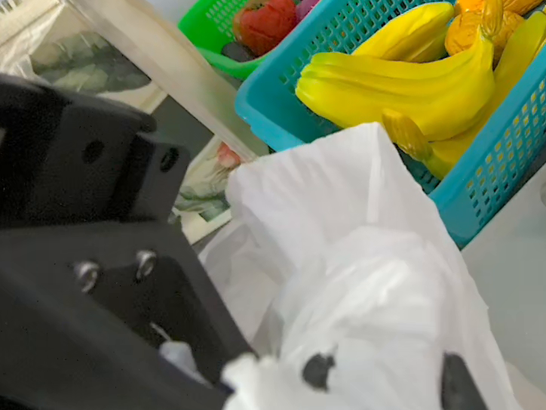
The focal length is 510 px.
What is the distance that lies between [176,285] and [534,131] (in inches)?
11.25

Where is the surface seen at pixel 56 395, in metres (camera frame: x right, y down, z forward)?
(-0.039, 0.032, 0.117)

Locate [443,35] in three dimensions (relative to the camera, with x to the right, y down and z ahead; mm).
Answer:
(165, -154, 458)

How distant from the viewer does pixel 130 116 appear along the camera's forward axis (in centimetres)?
15.3

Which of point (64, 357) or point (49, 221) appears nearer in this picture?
point (64, 357)

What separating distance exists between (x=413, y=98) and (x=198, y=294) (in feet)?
0.929

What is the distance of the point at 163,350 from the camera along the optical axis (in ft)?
0.488

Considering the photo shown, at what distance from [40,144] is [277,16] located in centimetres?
51.4

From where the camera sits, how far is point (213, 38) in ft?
2.312

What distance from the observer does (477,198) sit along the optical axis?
32.9 centimetres

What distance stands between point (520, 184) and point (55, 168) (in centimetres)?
33.3

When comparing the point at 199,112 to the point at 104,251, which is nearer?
the point at 104,251

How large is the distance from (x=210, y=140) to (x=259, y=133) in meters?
0.100

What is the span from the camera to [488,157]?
306 millimetres

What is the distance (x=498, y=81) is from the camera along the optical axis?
1.203 ft

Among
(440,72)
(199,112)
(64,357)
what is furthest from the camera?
(199,112)

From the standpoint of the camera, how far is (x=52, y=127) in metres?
0.135

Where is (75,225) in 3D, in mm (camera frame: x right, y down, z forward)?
(-47, 3, 142)

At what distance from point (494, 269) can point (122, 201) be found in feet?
0.883

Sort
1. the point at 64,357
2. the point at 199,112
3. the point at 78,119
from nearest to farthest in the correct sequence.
the point at 64,357, the point at 78,119, the point at 199,112

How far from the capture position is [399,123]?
1.065 feet

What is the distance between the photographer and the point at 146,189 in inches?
6.34

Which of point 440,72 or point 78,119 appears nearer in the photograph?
point 78,119
